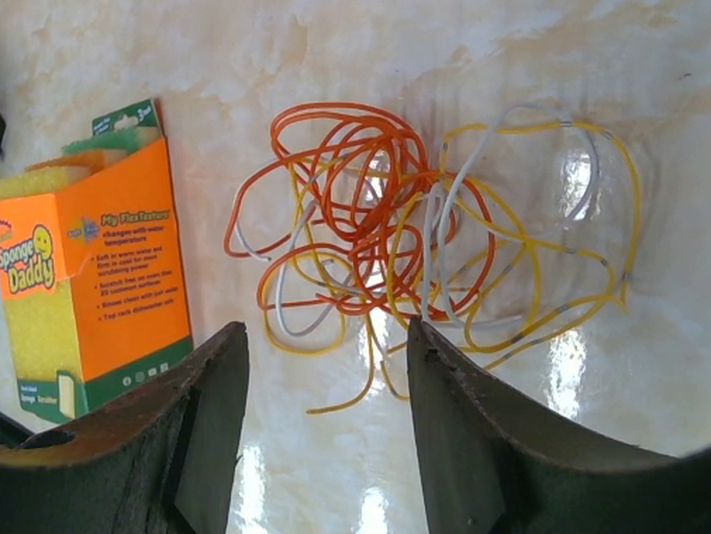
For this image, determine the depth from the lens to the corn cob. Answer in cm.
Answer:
Can't see any corn cob.
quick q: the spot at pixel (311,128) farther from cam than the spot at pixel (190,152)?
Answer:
No.
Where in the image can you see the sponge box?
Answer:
(90,268)
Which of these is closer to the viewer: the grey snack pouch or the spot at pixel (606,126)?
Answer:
No grey snack pouch in view.
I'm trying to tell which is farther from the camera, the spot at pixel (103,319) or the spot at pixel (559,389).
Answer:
spot at pixel (103,319)
